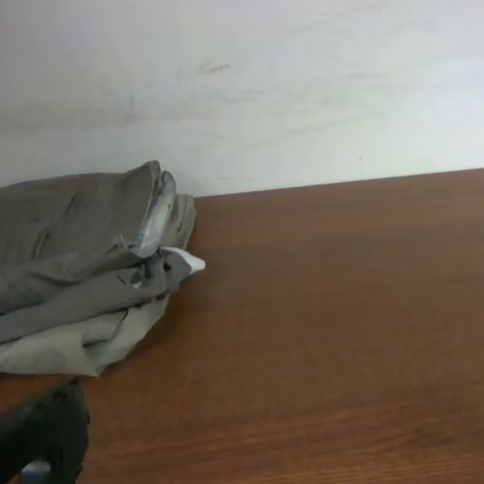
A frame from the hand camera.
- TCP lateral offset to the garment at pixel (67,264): Left by 18.9 cm.
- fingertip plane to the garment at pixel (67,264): 23.7 cm.
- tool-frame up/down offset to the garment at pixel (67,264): Down by 9.8 cm.
